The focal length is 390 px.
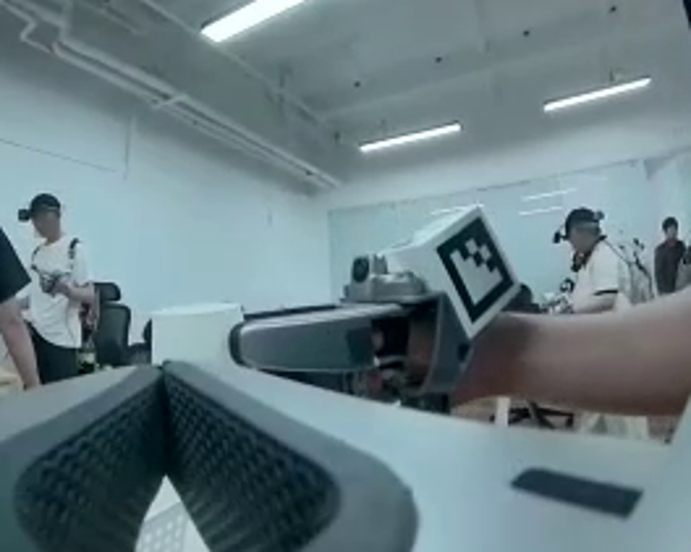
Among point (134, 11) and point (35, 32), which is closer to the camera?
point (35, 32)

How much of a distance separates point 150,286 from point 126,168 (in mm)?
1176

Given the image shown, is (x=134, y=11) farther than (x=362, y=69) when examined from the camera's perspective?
No

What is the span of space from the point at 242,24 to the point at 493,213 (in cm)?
477.7

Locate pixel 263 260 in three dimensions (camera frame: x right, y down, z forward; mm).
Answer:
(-1076, -191, 5357)

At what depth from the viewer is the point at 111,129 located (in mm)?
2974

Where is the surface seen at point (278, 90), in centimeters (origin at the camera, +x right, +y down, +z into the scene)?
(-58.3, -189.3, 378.9)

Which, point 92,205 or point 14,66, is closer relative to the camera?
point 14,66

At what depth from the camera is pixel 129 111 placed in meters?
3.174

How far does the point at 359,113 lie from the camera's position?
6074 millimetres

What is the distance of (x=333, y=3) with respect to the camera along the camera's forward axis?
3439 millimetres

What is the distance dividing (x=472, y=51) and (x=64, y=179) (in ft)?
16.666

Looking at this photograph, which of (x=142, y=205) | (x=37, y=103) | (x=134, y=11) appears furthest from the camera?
(x=142, y=205)

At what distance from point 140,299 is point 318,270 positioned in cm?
392.4

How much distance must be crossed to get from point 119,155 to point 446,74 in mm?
4356

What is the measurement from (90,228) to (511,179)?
18.565 feet

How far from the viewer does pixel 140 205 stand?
10.957 feet

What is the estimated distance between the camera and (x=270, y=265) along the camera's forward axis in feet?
18.194

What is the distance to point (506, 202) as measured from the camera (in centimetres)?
605.5

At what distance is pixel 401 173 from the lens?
6.503 metres

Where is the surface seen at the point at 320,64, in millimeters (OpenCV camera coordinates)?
(-151, -2568, 4543)

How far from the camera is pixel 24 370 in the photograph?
1.005 metres

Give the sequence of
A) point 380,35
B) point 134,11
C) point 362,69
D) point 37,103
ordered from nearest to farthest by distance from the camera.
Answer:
point 37,103
point 134,11
point 380,35
point 362,69
